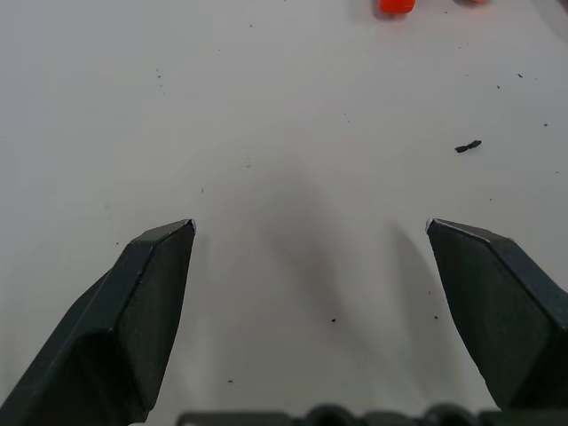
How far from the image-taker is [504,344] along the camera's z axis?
6.9cm

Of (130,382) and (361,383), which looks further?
(361,383)

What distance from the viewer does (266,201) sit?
0.123 meters

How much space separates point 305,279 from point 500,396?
58 millimetres

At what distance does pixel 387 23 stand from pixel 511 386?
6.23 inches

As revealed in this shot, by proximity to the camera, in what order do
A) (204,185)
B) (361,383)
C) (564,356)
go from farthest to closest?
(204,185), (361,383), (564,356)

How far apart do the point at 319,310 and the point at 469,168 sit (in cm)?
7.8

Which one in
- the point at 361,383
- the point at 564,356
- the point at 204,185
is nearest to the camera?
the point at 564,356

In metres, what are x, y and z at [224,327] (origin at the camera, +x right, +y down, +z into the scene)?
(-0.017, 0.034, 0.105)

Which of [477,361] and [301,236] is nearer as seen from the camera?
[477,361]

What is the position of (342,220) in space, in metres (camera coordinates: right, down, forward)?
(0.020, 0.002, 0.119)

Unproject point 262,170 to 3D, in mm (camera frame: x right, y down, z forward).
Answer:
(-7, -16, 128)

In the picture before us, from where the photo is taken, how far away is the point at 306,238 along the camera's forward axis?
11.7cm

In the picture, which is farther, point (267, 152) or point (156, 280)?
point (267, 152)

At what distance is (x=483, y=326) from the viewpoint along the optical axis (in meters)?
0.075

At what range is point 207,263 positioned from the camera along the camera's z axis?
113mm

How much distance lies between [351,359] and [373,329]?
0.036 ft

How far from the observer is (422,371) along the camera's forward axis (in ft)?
0.320

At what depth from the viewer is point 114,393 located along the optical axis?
0.207 ft

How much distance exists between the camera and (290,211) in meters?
0.121

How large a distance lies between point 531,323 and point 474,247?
2.1 centimetres

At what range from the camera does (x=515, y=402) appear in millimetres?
66

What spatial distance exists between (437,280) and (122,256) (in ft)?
0.297
